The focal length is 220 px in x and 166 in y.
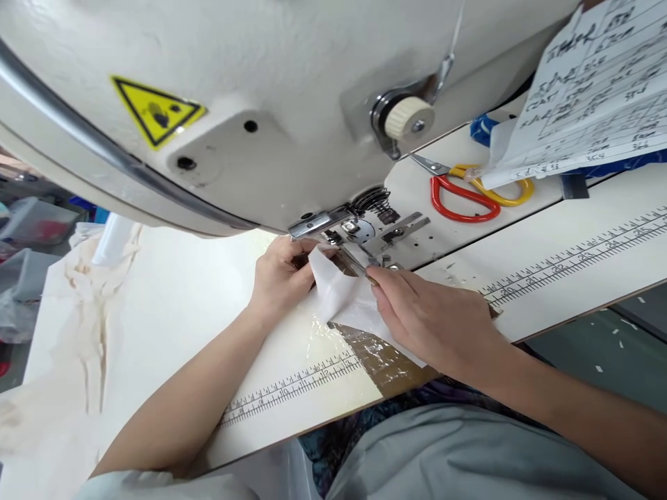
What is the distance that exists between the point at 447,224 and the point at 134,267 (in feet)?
1.652

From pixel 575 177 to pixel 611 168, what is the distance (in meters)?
0.024

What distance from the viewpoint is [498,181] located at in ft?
0.592

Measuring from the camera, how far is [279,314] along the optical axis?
224 millimetres

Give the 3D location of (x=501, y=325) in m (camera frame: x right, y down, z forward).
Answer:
(0.146, 0.087, 0.186)

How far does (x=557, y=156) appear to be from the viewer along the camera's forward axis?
5.96 inches

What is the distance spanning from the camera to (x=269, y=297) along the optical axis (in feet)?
0.714

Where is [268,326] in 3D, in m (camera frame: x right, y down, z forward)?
(-0.066, 0.103, 0.226)

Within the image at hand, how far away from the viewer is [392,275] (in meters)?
0.181

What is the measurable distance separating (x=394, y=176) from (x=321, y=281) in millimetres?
209

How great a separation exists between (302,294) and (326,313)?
0.123ft

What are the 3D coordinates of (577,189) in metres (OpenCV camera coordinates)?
(0.239, -0.078, 0.207)

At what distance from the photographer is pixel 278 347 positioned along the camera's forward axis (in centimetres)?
25.0

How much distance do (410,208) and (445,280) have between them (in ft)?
0.403

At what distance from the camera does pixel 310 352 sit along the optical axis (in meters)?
0.234

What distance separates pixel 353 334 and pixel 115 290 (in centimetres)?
42.2

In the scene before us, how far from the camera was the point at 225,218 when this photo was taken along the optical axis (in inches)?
4.00

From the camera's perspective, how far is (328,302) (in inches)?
9.00
